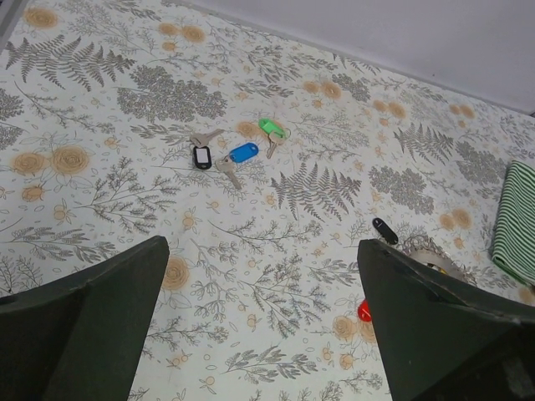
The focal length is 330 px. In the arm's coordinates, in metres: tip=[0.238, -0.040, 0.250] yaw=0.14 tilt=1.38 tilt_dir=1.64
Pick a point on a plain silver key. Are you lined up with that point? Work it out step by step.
Plain silver key: pixel (199, 139)
Going straight down, the gripper lands at: (190, 321)
Gap right in the picture ≈ -0.015 m (measured parallel to the ground, though from here the point appears right of the landing spot)
Gap up in the picture ≈ 0.238 m
Picture right, in the arm's axes = (cos(yaw), sin(yaw)) = (cos(0.14), sin(0.14)) = (0.990, 0.140)
Picture up, in the arm's axes = (-sin(yaw), cos(yaw)) = (-0.140, 0.990)
Move = gap right × picture right + gap up × picture up = -0.015 × (0.990, 0.140) + 0.238 × (-0.140, 0.990) = (-0.048, 0.234) m
New position = tip + move = (0.238, -0.040) + (-0.048, 0.234) = (0.190, 0.194) m
Length of the move = √((-0.048)² + 0.234²) = 0.239 m
Lined up (within 0.02 m)? 0.239 ≥ 0.02, so no
